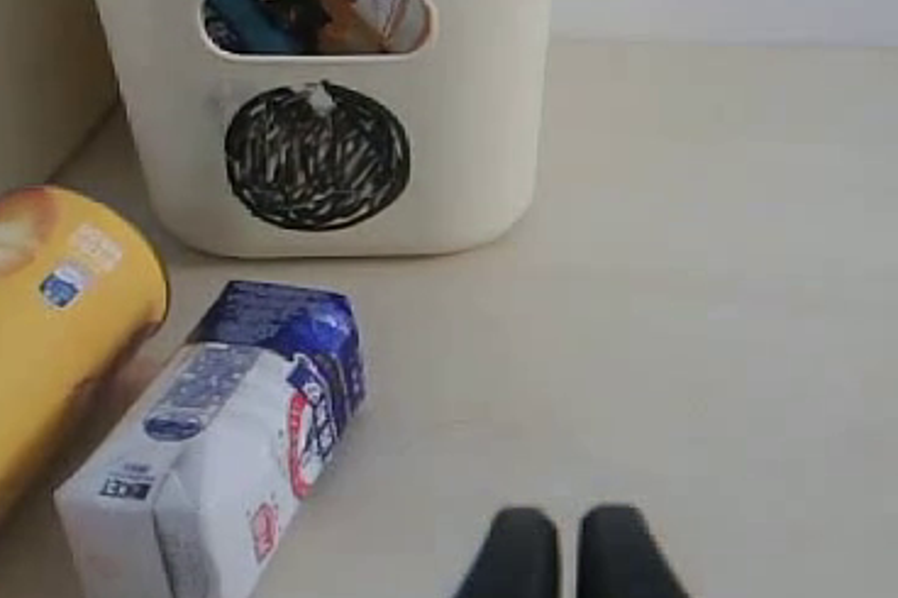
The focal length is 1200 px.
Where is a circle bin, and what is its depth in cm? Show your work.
Location: (420, 142)
Opposite edges: (101, 6), (547, 6)
Apparent size = 547 - 101 = 446 px
Real size: about 15.6 cm
Depth = focal length * real size / apparent size = 1200 * 15.6 / 446 = 42.0 cm
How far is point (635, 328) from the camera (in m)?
0.454
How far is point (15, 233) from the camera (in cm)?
37.4
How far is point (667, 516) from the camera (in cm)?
37.4
